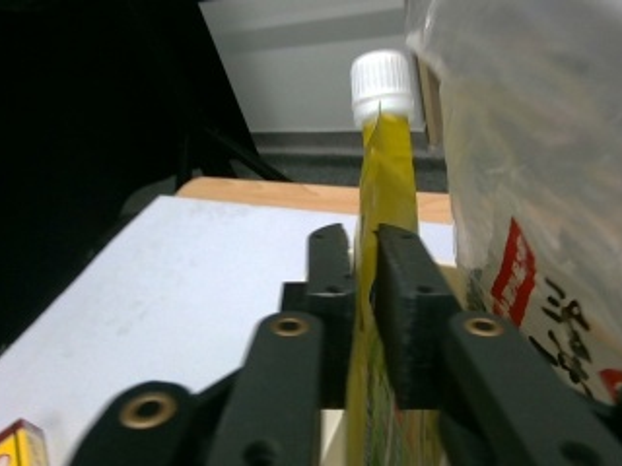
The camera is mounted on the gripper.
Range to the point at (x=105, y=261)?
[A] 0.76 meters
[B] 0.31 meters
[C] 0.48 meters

C

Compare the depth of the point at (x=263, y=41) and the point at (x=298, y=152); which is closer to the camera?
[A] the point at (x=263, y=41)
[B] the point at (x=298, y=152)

A

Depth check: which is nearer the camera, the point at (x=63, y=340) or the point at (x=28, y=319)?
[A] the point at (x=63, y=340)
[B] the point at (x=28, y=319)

A

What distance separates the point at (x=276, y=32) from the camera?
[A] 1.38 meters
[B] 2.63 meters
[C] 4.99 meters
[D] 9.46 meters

A

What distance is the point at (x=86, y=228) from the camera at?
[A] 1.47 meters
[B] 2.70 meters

A

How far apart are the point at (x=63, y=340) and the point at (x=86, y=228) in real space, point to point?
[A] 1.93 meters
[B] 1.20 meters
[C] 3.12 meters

B

